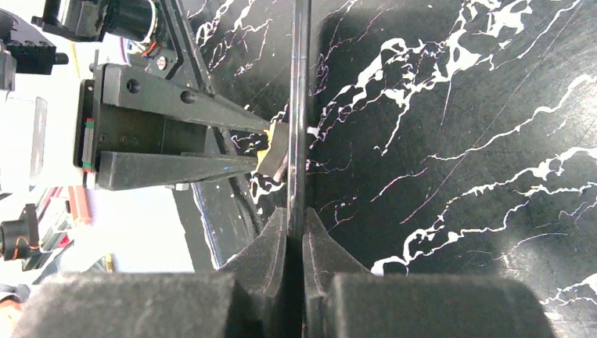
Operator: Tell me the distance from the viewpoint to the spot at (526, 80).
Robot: 20.6cm
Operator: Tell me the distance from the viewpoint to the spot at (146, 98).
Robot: 19.0cm
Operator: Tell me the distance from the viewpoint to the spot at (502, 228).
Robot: 21.5cm
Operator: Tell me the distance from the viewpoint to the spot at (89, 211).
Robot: 71.2cm
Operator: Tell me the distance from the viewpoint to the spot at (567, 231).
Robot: 19.4cm
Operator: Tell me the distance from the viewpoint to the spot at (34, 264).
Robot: 92.6cm
